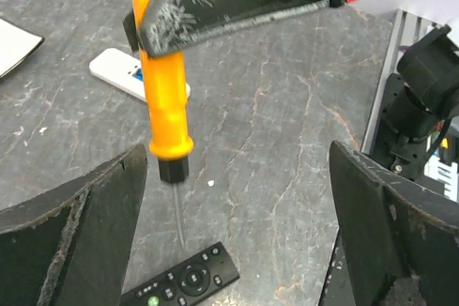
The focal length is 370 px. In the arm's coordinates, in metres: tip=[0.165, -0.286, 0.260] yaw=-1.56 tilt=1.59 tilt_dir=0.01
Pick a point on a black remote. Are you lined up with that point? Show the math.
Black remote: pixel (160, 299)
Going straight down, the gripper lands at: (199, 302)
Offset right in the picture ≈ -0.035 m
Offset up in the picture ≈ 0.000 m
Picture right, in the arm's axes = (cos(yaw), sin(yaw)) = (cos(-1.56), sin(-1.56)) = (0.011, -1.000)
Picture up, in the arm's axes = (-sin(yaw), cos(yaw)) = (1.000, 0.011)
Move = offset right × picture right + offset up × picture up = -0.035 × (0.011, -1.000) + 0.000 × (1.000, 0.011) = (0.000, 0.035) m
Target = tip + move = (0.165, -0.286) + (0.000, 0.035) = (0.165, -0.251) m
Distance to move = √(0.000² + 0.035²) = 0.035 m
Lined up (within 0.02 m)? 0.035 ≥ 0.02, so no
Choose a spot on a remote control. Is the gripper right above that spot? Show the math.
Remote control: pixel (114, 67)
Going straight down, the gripper lands at: (199, 302)
Offset right in the picture ≈ -0.129 m
Offset up in the picture ≈ 0.268 m
Picture right, in the arm's axes = (cos(yaw), sin(yaw)) = (cos(-1.56), sin(-1.56)) = (0.011, -1.000)
Picture up, in the arm's axes = (-sin(yaw), cos(yaw)) = (1.000, 0.011)
Move = offset right × picture right + offset up × picture up = -0.129 × (0.011, -1.000) + 0.268 × (1.000, 0.011) = (0.267, 0.132) m
Target = tip + move = (0.165, -0.286) + (0.267, 0.132) = (0.432, -0.154) m
Distance to move = √(0.267² + 0.132²) = 0.298 m
Lined up (within 0.02 m)? 0.298 ≥ 0.02, so no
